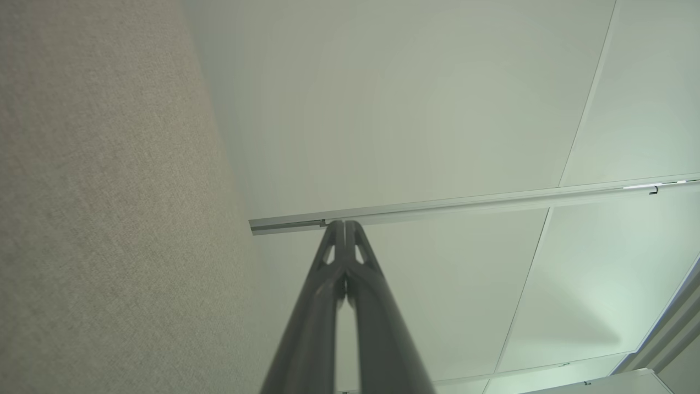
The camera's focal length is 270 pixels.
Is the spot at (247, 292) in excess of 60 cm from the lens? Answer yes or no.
No.

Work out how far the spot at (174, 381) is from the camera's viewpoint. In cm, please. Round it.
21 cm.

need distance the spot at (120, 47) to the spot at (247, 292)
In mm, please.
329 mm.

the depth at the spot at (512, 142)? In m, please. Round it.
0.81 m.

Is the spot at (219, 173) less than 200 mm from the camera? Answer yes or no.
No.

